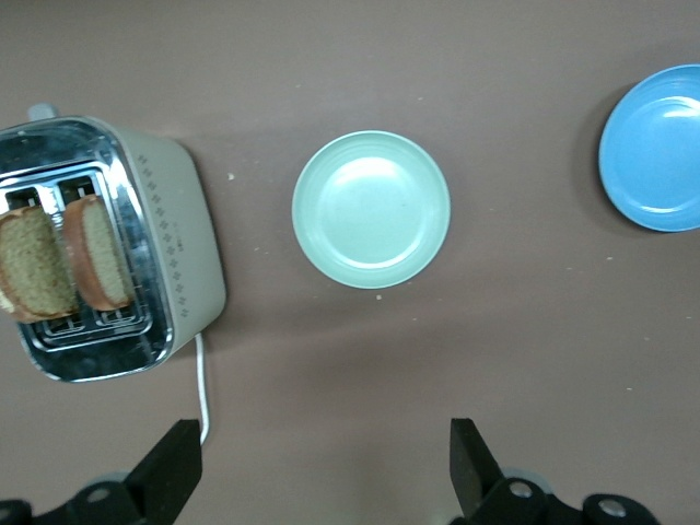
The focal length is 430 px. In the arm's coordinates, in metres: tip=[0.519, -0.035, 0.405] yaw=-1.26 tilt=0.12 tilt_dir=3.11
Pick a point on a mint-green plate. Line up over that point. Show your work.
Mint-green plate: at (370, 207)
Where the gripper would land: (357, 253)
Gap right in the picture ≈ 0.016 m
Gap up in the picture ≈ 0.061 m
Picture right, in the arm's axes = (cos(yaw), sin(yaw)) = (cos(-1.26), sin(-1.26)) = (0.306, -0.952)
Picture up, in the arm's axes = (-sin(yaw), cos(yaw)) = (0.952, 0.306)
Move = gap right * picture right + gap up * picture up = 0.016 * (0.306, -0.952) + 0.061 * (0.952, 0.306) = (0.063, 0.003) m
Goal = tip + move = (0.519, -0.035) + (0.063, 0.003) = (0.582, -0.032) m
Distance to move = sqrt(0.063^2 + 0.003^2) = 0.063 m
Lined up before moving (within 0.02 m)? 0.063 >= 0.02, so no
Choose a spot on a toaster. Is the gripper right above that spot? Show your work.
Toaster: at (57, 159)
Where the gripper would land: (357, 253)
Gap right in the picture ≈ -0.263 m
Gap up in the picture ≈ 0.118 m
Picture right, in the arm's axes = (cos(yaw), sin(yaw)) = (cos(-1.26), sin(-1.26)) = (0.306, -0.952)
Picture up, in the arm's axes = (-sin(yaw), cos(yaw)) = (0.952, 0.306)
Move = gap right * picture right + gap up * picture up = -0.263 * (0.306, -0.952) + 0.118 * (0.952, 0.306) = (0.032, 0.286) m
Goal = tip + move = (0.519, -0.035) + (0.032, 0.286) = (0.551, 0.251) m
Distance to move = sqrt(0.032^2 + 0.286^2) = 0.288 m
Lined up (within 0.02 m)? 0.288 >= 0.02, so no
